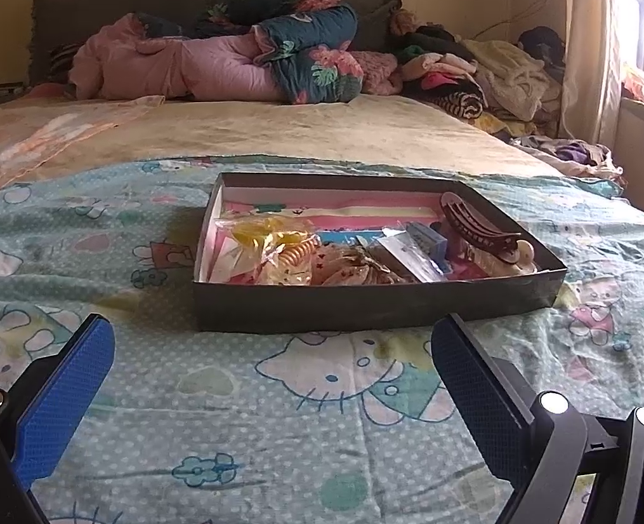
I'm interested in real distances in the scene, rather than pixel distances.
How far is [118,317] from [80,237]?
13.9cm

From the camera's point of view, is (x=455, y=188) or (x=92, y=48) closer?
(x=455, y=188)

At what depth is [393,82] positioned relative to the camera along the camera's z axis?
1756mm

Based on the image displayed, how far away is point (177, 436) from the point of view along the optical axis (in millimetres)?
177

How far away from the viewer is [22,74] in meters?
1.732

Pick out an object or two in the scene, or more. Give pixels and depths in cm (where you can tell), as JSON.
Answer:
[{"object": "shallow dark cardboard box", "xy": [372, 307], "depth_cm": 26.0}, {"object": "cartoon-print bedspread", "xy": [209, 411], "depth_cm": 19.3}, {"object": "clear bag", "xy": [271, 234]}]

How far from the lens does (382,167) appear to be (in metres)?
0.611

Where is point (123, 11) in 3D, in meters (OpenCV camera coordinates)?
(-1.042, -1.333, 1.580)

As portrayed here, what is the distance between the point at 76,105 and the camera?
110.2 cm

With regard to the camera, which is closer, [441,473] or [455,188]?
[441,473]

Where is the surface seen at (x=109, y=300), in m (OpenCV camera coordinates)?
(-0.153, 0.032, 0.255)

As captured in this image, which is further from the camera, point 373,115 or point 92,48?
point 92,48

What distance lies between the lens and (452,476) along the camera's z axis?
17.5cm

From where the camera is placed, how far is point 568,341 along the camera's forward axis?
268 mm

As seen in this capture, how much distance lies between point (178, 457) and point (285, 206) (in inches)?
12.78

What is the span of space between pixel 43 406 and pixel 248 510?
0.122 meters

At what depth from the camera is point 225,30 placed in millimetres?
1482

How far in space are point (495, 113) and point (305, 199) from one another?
1.647 metres
